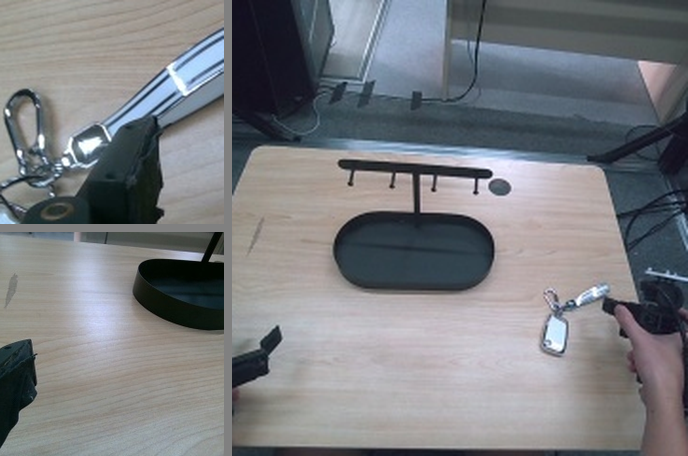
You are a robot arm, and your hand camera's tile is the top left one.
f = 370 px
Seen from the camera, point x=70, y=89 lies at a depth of 18.7 centimetres.
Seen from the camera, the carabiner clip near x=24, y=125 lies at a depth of 19.1 centimetres.
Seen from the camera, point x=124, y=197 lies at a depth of 7.3 centimetres.
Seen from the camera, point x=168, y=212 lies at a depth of 14.9 centimetres.
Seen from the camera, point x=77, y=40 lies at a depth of 19.4 centimetres.
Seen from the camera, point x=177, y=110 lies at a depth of 15.0 centimetres.
